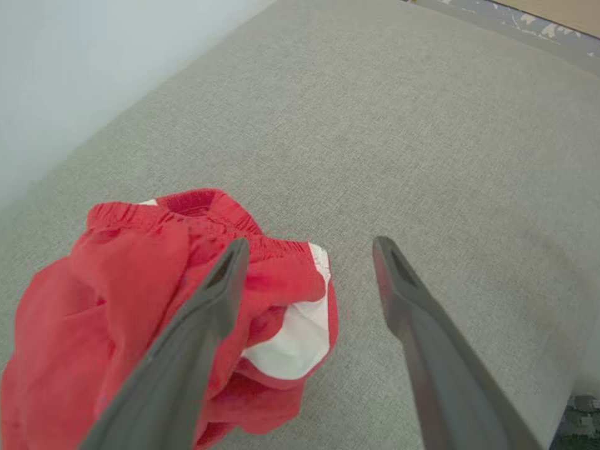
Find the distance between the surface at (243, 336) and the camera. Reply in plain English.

126 mm, roughly.

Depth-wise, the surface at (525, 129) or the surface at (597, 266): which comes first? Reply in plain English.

The surface at (597, 266) is in front.

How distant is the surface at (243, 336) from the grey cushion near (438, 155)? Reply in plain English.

Around 246 mm.

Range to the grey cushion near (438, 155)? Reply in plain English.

That's 281 mm.

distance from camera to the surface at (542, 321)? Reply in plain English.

Around 219 mm.

